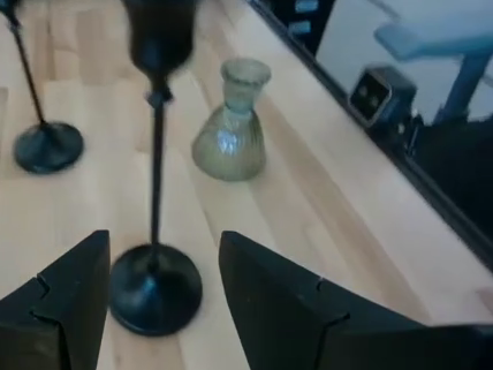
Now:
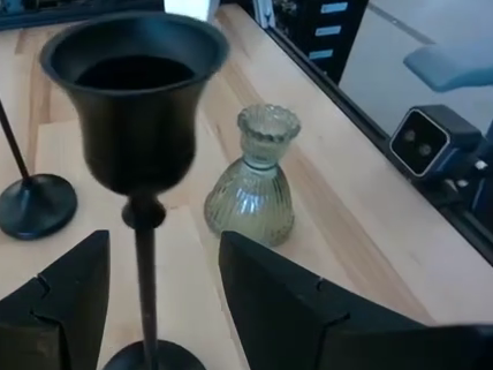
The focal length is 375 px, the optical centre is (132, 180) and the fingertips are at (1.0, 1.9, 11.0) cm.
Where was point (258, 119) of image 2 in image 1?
[237, 68]
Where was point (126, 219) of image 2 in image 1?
[151, 101]
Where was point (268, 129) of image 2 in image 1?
[245, 76]
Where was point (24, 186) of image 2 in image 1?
[40, 128]
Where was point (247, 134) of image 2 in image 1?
[228, 81]
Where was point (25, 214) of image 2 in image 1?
[40, 152]
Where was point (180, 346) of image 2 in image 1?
[176, 249]
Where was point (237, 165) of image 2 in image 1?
[219, 112]
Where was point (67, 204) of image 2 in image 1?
[74, 147]
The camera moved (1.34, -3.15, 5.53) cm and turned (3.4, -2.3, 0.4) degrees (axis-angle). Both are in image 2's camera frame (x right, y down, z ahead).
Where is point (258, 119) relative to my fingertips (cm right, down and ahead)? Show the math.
In image 1: (237, 68)
Lens distortion: small
Without the rotation = (237, 68) rotated by (-3.4, 2.3, -0.4) degrees = (251, 90)
Disparity in y = 90 - 119 = -29 px
Pixels from centre = 90 - 180 = -90 px
Depth = (focal length * move down - pixels from centre * move ahead) / disparity = (375 * (-3.15) - (-90) * 5.53) / (-29) = (-1181.25 - (-497.7)) / (-29) = -683.55 / (-29) = 23.6 cm
Right of the camera = (x - centre x) * depth / focal length = (258 - 132) * 23.6 / 375 = 7.9 cm
Down from the camera = (y - centre y) * depth / focal length = (119 - 180) * 23.6 / 375 = -3.8 cm
Offset = (right, down, depth) - fingertips = (7.9, -3.8, 23.6) - (1.0, 1.9, 11.0) = (6.9, -5.7, 12.6) cm
If I closed now, would that point be between the fingertips? no
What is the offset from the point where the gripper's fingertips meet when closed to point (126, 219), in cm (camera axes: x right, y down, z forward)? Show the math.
In image 1: (151, 101)
Lens distortion: small
Without the rotation = (151, 101) rotated by (-3.4, 2.3, -0.4) degrees = (165, 124)
Disparity in y = 124 - 219 = -95 px
Pixels from centre = 124 - 180 = -56 px
Depth = (focal length * move down - pixels from centre * move ahead) / disparity = (375 * (-3.15) - (-56) * 5.53) / (-95) = (-1181.25 - (-309.68)) / (-95) = -871.57 / (-95) = 9.2 cm
Right of the camera = (x - centre x) * depth / focal length = (126 - 132) * 9.2 / 375 = -0.1 cm
Down from the camera = (y - centre y) * depth / focal length = (219 - 180) * 9.2 / 375 = 1.0 cm
Offset = (right, down, depth) - fingertips = (-0.1, 1.0, 9.2) - (1.0, 1.9, 11.0) = (-1.1, -0.9, -1.8) cm
If I closed now, would that point be between the fingertips? maybe
